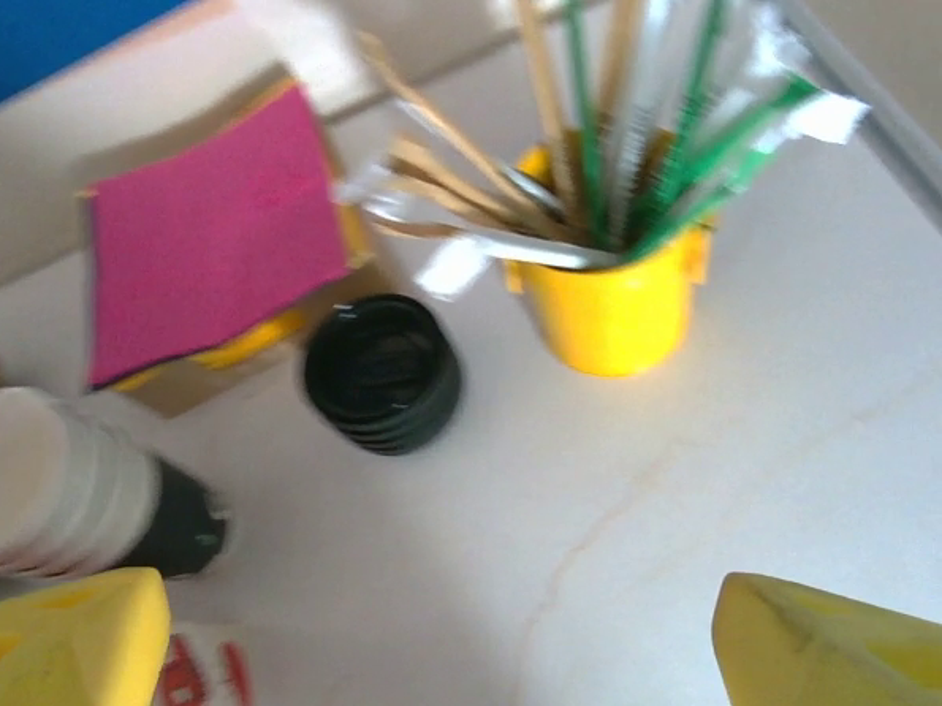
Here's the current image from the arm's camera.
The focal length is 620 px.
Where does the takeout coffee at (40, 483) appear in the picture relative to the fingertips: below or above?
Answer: The takeout coffee at (40, 483) appears above the fingertips in the picture.
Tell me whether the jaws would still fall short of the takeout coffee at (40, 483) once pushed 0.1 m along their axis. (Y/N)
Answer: Y
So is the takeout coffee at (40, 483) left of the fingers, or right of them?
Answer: Pretty sure it's left.
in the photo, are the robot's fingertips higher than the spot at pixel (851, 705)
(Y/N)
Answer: Y.
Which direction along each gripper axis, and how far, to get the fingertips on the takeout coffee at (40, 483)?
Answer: The gripper should go 0.178 m left, 0.093 m down and 0.155 m forward.
